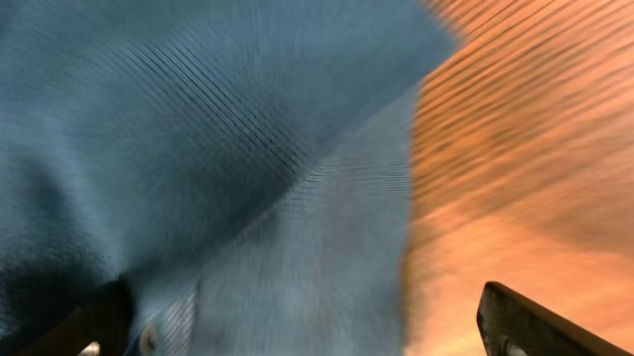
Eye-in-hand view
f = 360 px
In the real scene, pixel (300, 316) and pixel (304, 176) are separated by 6.0 cm, point to point.
Of the pair pixel (449, 317) and pixel (506, 290), the one farther out is pixel (449, 317).
The camera's distance to pixel (300, 316) comes out to 14.7 cm.
The Euclidean distance from pixel (254, 215) to pixel (592, 138) measures 11.1 cm.
Along the camera's viewing axis, pixel (304, 176) is 12.8 cm out.
The direct distance between pixel (52, 56) and pixel (449, 317) works out to 17.3 cm.
The depth of pixel (254, 215) is 13.2 cm.
